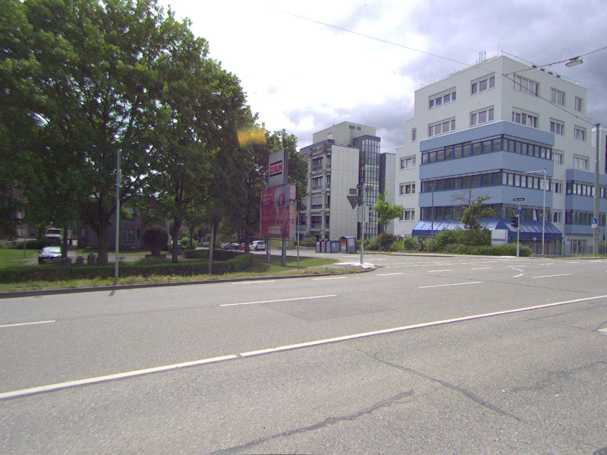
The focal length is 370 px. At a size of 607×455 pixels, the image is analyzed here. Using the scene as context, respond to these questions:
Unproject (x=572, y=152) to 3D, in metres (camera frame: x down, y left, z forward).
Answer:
(-9.77, -36.26, 52.69)

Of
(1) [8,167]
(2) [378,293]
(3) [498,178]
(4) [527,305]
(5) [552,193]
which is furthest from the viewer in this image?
(5) [552,193]

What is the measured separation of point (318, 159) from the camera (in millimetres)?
75287

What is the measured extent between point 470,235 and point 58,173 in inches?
1271

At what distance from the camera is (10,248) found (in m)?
39.0

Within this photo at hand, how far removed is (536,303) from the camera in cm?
823

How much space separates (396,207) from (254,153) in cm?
2241

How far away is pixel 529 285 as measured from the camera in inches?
440

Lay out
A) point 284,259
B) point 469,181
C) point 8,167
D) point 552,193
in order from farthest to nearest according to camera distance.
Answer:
point 552,193 → point 469,181 → point 284,259 → point 8,167

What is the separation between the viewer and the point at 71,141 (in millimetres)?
15414

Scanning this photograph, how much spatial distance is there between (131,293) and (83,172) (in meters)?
9.08

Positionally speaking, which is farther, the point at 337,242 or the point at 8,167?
the point at 337,242

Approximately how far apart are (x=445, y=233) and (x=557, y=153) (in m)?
25.6

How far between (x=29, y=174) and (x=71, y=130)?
2.86 metres

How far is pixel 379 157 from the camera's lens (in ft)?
248

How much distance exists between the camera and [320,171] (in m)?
68.6

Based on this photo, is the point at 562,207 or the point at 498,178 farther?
the point at 562,207

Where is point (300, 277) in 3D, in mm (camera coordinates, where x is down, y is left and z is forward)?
(1621, 114, 12495)

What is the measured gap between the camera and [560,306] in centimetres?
799

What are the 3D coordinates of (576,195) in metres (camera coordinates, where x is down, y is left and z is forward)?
(-4.01, -35.70, 51.20)

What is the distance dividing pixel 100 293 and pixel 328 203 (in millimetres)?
60289

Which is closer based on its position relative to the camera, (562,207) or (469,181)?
(469,181)

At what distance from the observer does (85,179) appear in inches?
602
